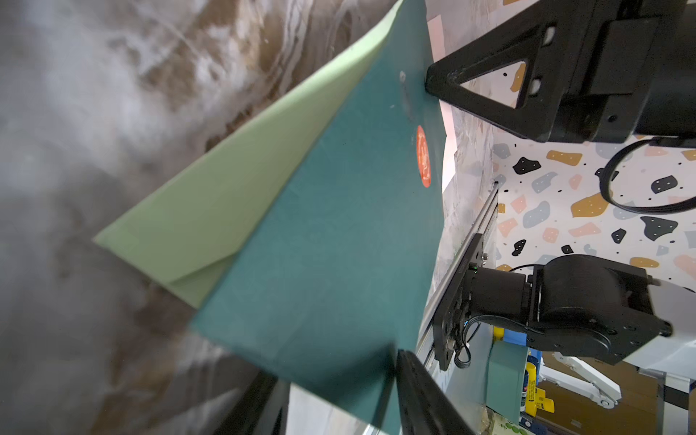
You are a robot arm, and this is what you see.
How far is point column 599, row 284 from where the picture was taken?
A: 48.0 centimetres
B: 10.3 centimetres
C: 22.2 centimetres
C
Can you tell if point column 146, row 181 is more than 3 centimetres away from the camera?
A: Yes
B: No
A
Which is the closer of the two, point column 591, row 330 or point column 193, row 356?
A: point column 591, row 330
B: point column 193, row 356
B
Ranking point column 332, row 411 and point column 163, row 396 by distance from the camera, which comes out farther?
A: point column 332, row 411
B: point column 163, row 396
A
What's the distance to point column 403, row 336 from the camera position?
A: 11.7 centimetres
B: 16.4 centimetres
A
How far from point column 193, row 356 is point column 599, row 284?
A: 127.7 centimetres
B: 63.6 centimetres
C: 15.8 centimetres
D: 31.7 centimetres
D
